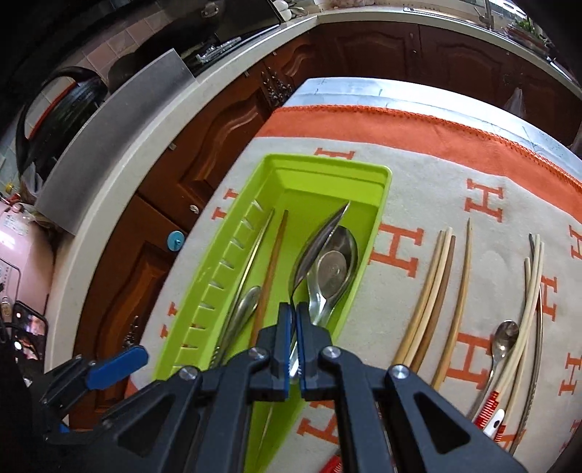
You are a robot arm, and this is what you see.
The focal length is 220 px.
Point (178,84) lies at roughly twenty-eight centimetres from the camera.
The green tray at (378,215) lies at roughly fourteen centimetres from the camera.
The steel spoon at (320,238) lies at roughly fourteen centimetres from the camera.
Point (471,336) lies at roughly twelve centimetres from the camera.
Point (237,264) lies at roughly twenty centimetres from the camera.
